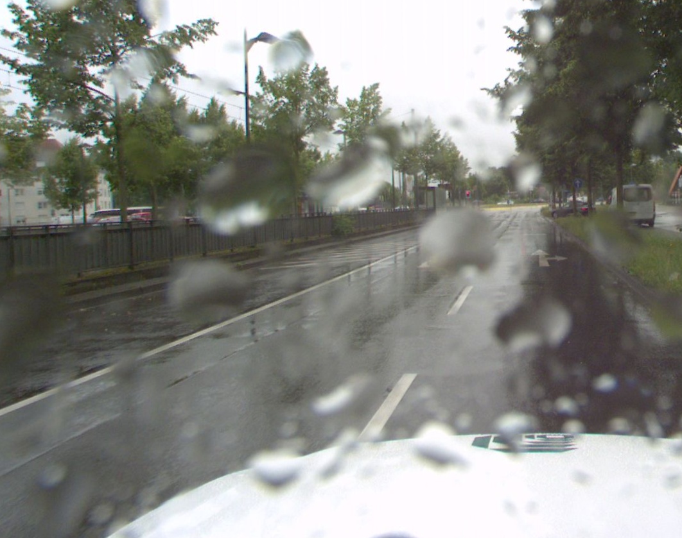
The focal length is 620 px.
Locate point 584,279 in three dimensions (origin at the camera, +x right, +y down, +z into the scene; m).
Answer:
(14.65, 0.82, 35.69)

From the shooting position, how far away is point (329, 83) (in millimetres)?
23617

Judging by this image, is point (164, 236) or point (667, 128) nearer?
point (164, 236)

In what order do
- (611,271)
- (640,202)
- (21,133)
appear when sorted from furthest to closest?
1. (640,202)
2. (21,133)
3. (611,271)

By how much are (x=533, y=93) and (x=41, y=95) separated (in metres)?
13.0

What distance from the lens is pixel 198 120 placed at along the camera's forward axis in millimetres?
67278

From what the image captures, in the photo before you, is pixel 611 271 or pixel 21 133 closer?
pixel 611 271

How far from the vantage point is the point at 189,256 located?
16.5m

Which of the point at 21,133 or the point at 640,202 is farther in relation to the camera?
the point at 640,202

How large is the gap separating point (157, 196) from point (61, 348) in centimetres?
4929

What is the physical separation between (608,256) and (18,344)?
11.6m

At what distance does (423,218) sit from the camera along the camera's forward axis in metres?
47.5

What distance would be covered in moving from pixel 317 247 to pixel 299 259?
2.84 metres

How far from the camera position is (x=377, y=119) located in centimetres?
3318

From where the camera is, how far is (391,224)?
3662cm

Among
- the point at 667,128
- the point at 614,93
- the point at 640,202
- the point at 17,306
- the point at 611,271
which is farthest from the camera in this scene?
the point at 640,202

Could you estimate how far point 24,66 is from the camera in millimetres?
13374

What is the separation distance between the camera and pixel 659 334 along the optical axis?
348 inches

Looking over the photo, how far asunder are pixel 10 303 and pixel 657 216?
29011mm

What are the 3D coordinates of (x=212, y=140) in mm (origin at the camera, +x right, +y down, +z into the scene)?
(-11748, -12726, 66402)

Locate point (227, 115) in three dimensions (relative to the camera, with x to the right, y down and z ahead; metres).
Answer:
(-10.74, -15.65, 68.01)

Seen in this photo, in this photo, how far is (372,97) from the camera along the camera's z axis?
33.1 metres

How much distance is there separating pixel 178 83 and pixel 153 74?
89 cm
